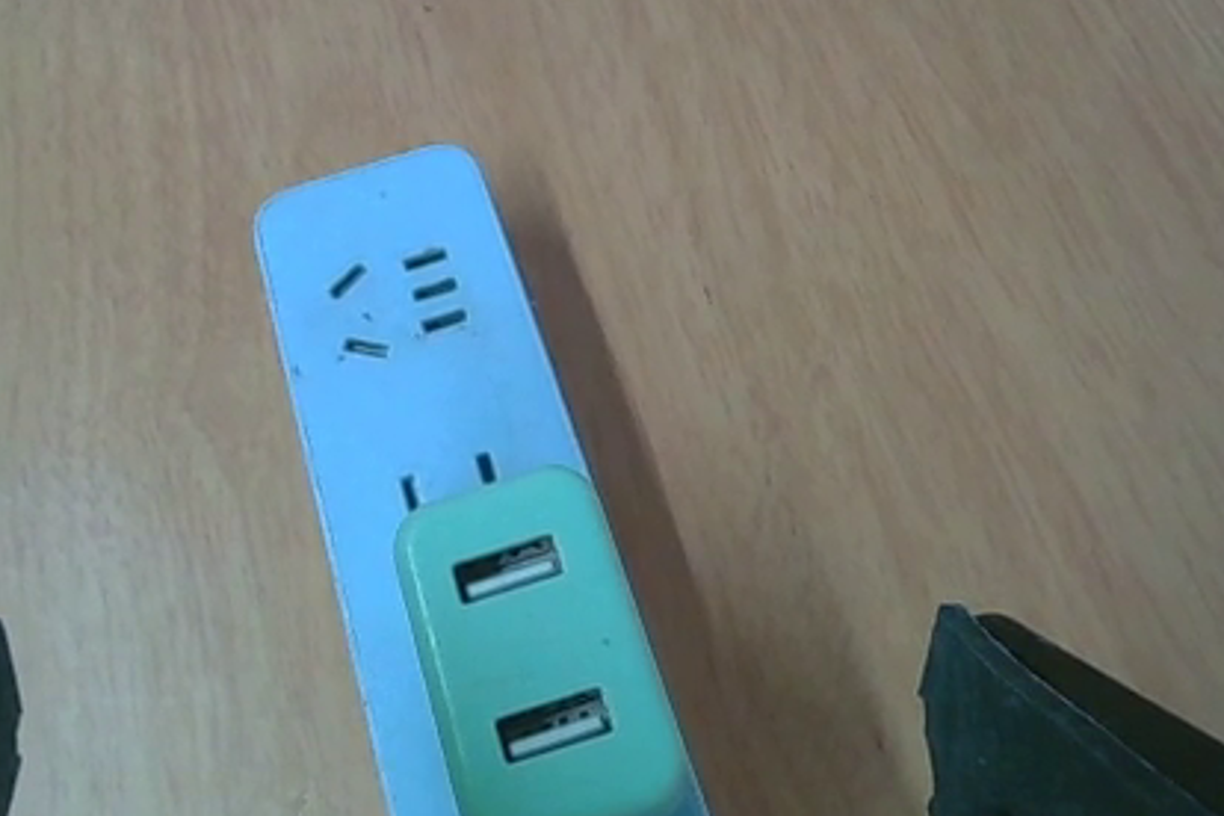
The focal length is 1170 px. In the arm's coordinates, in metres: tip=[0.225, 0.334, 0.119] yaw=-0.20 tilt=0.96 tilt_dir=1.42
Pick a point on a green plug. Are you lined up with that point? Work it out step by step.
Green plug: pixel (536, 705)
Where the gripper would land if lowered vertically: (492, 737)
Offset right in the image ~ 0.005 m
Offset up in the image ~ 0.003 m
Image right, in the arm's axes = (cos(yaw), sin(yaw)) = (cos(-0.20), sin(-0.20)) = (0.980, -0.199)
Image up, in the arm's axes = (-sin(yaw), cos(yaw)) = (0.199, 0.980)
Move = offset right * image right + offset up * image up = 0.005 * (0.980, -0.199) + 0.003 * (0.199, 0.980) = (0.005, 0.002) m
New position = tip + move = (0.225, 0.334) + (0.005, 0.002) = (0.230, 0.336) m
Length of the move = sqrt(0.005**2 + 0.002**2) = 0.005 m
Lined up (within 0.02 m)? 0.005 < 0.02, so yes
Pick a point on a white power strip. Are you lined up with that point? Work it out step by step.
White power strip: pixel (379, 320)
Where the gripper would land if lowered vertically: (492, 737)
Offset right in the image ~ -0.022 m
Offset up in the image ~ 0.073 m
Image right, in the arm's axes = (cos(yaw), sin(yaw)) = (cos(-0.20), sin(-0.20)) = (0.980, -0.199)
Image up, in the arm's axes = (-sin(yaw), cos(yaw)) = (0.199, 0.980)
Move = offset right * image right + offset up * image up = -0.022 * (0.980, -0.199) + 0.073 * (0.199, 0.980) = (-0.007, 0.076) m
New position = tip + move = (0.225, 0.334) + (-0.007, 0.076) = (0.218, 0.410) m
Length of the move = sqrt((-0.007)**2 + 0.076**2) = 0.076 m
Lined up (within 0.02 m)? 0.076 >= 0.02, so no
